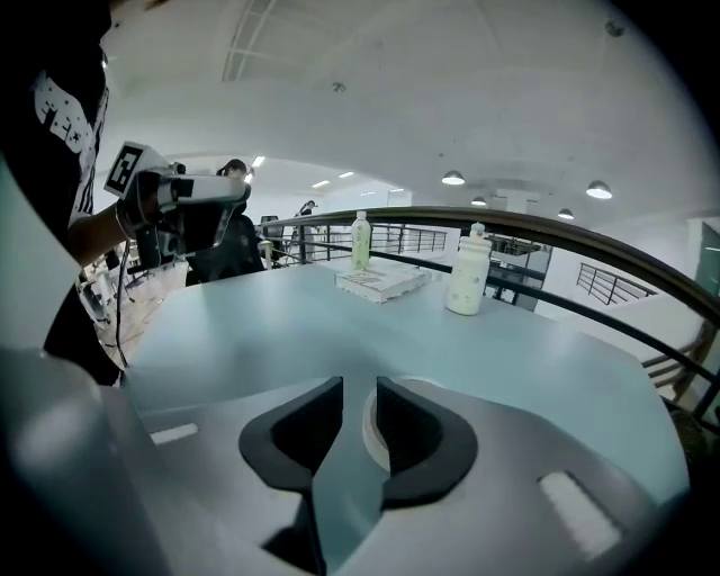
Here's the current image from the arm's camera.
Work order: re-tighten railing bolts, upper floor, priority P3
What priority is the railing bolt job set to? The railing bolt job is set to priority P3.
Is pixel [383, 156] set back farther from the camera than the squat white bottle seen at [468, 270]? Yes.
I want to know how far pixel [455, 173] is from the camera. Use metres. 2.99 m.
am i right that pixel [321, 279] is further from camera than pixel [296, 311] Yes.
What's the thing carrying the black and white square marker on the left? a hand-held gripper device
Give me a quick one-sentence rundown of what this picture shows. A fisheye view past black gripper jaws shows a pale blue-green table with two bottles and a flat box on it, next to a railing, with a person holding a device on the left.
